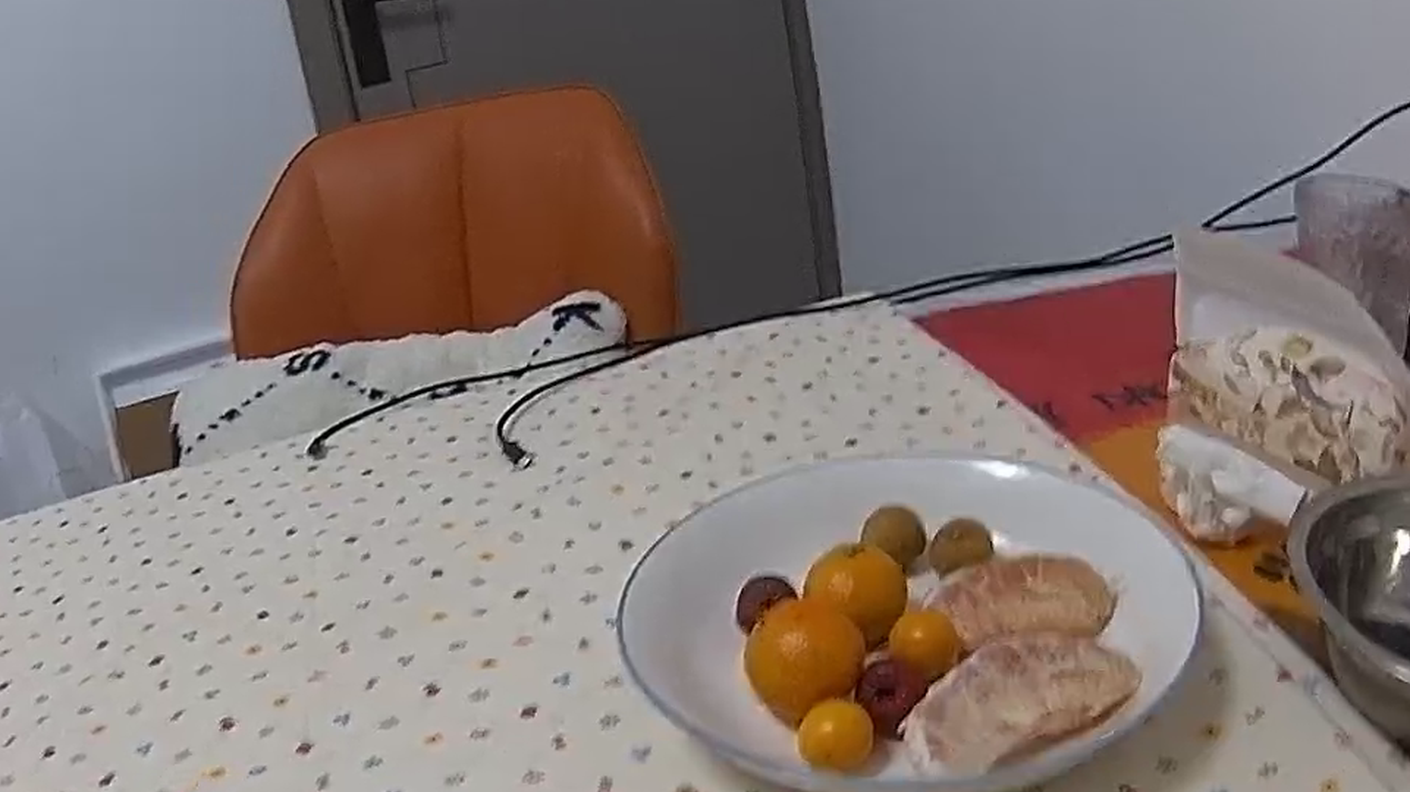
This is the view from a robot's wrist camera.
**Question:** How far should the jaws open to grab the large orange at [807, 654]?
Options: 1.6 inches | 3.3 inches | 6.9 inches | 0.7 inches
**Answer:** 1.6 inches

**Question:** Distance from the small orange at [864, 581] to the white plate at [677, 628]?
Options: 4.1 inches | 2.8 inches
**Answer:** 2.8 inches

